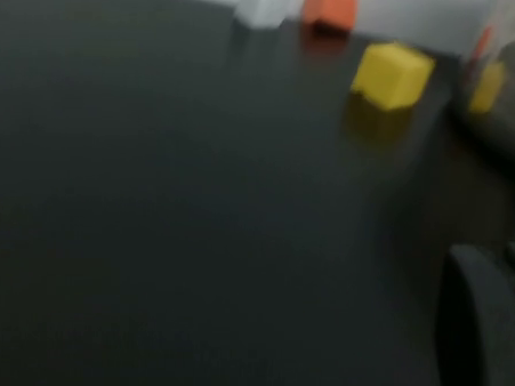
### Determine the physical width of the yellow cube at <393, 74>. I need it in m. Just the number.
0.050

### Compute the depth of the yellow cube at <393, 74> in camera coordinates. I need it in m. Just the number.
0.494

